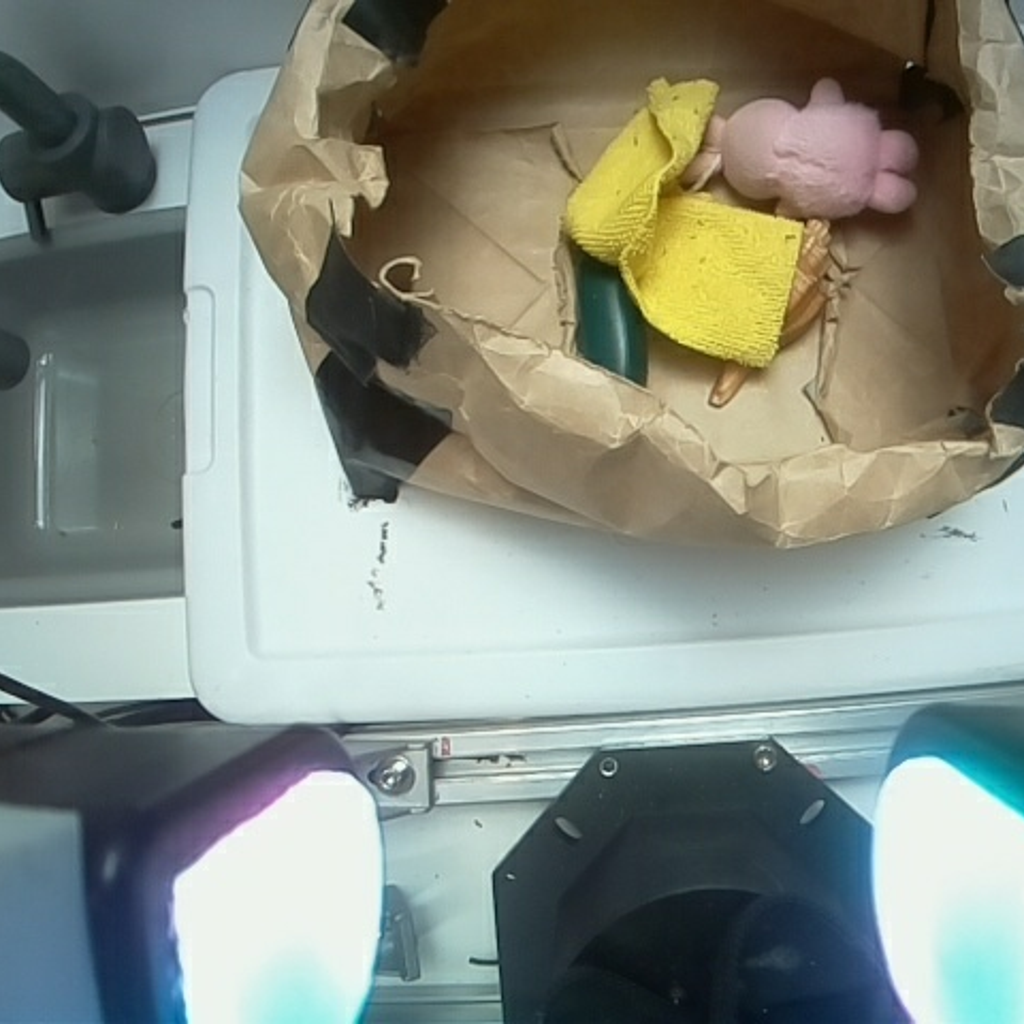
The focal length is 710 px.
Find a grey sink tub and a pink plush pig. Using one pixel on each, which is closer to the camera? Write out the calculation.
Grey sink tub: pixel (73, 427), depth ≈ 30.1 cm
Pink plush pig: pixel (809, 152), depth ≈ 25.6 cm
Depths: 25.6 < 30.1
Closer to the camera: pink plush pig
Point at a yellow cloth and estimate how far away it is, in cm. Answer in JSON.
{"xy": [681, 240], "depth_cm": 26.5}
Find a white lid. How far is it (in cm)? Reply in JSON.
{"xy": [658, 611], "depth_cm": 27.4}
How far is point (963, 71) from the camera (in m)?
0.194
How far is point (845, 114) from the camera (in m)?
0.253
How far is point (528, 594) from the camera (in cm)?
27.5
